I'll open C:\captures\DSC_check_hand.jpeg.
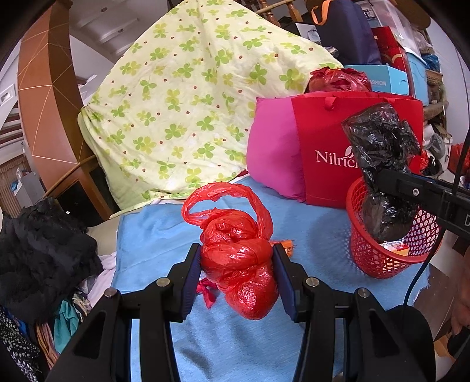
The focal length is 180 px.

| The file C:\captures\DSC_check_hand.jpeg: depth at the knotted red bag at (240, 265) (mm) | 99 |
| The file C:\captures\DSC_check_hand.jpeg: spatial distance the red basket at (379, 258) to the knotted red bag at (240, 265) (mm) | 284 |
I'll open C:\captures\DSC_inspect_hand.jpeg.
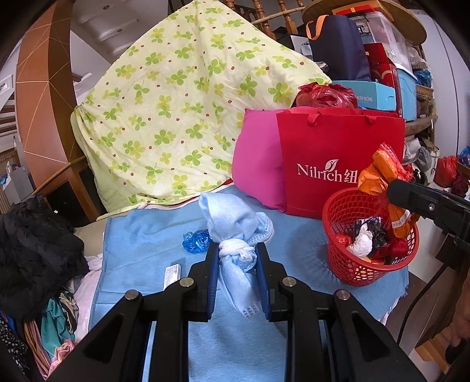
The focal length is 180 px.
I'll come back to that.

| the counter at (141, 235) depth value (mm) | 678 |
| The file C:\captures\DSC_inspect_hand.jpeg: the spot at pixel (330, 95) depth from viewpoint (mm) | 431 |
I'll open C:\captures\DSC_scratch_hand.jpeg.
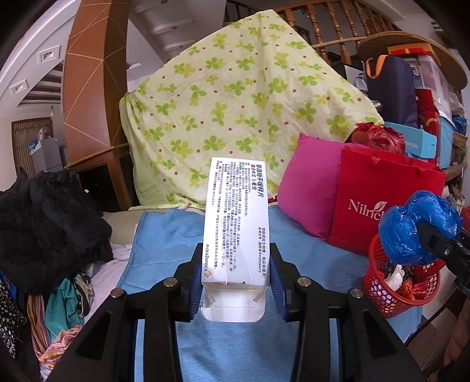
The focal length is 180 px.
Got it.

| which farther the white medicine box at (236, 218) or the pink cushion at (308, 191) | pink cushion |
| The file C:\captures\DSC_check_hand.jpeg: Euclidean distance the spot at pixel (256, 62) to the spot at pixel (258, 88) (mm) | 130 |
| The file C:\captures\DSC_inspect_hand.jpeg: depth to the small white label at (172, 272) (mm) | 468 |
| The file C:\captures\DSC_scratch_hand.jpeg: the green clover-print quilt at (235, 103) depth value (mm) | 991 |
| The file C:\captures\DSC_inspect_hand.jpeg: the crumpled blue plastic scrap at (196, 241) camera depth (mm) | 507 |
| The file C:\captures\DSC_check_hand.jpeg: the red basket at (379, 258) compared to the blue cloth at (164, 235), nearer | red basket |
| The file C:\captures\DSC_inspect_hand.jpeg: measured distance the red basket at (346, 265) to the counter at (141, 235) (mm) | 725 |
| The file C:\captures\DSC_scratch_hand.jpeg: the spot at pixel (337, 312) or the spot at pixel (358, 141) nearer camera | spot at pixel (337, 312) |
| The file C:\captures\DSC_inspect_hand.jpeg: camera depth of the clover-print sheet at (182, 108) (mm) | 952 |
